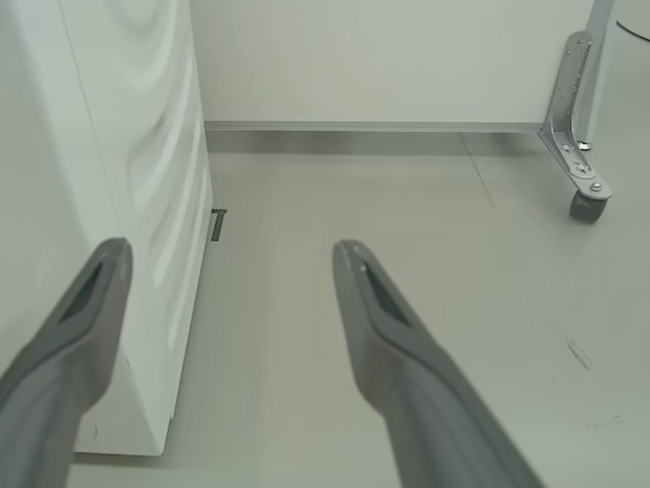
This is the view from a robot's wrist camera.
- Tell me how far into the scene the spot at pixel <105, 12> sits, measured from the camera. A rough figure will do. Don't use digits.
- twelve inches
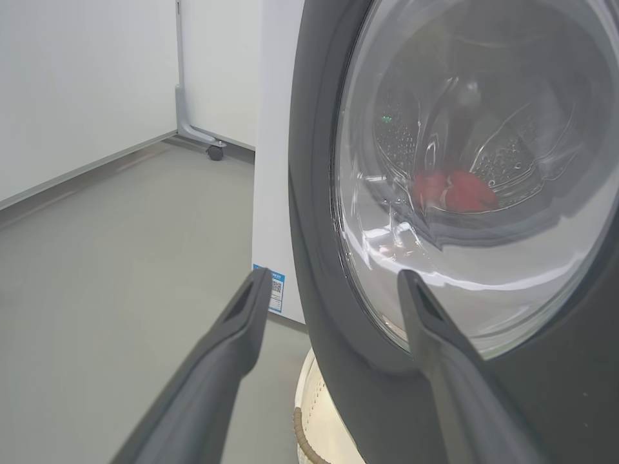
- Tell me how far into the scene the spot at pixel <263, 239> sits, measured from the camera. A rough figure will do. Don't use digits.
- twenty-one inches
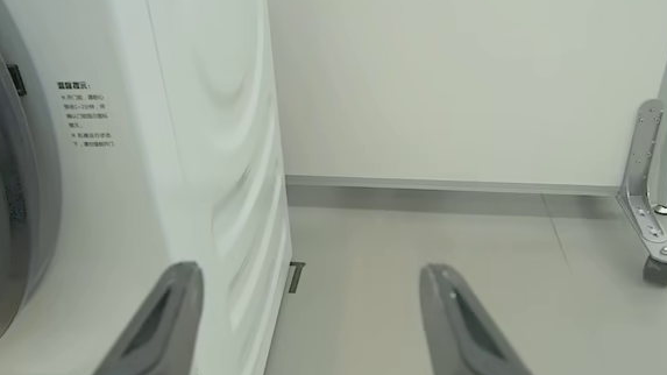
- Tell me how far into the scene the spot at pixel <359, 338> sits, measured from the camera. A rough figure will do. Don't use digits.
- thirty-one inches
